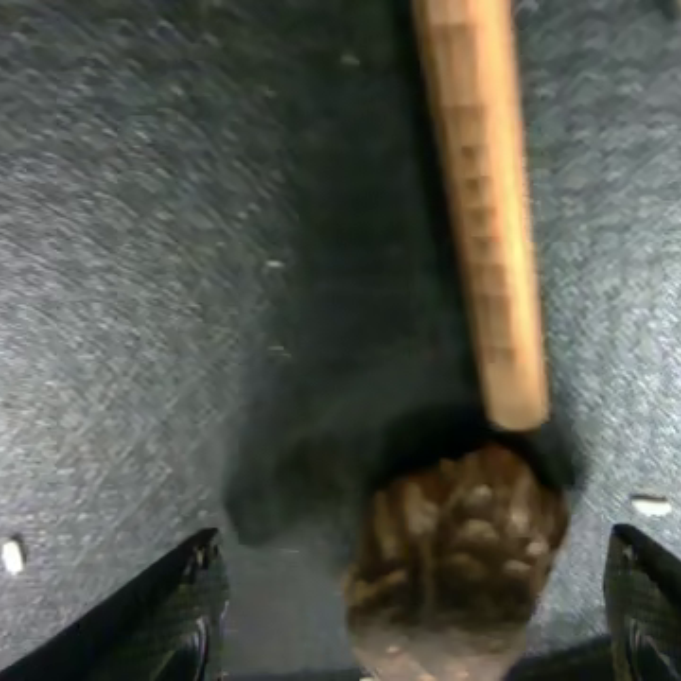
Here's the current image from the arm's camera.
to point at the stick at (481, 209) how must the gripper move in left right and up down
right 7 millimeters / up 56 millimeters

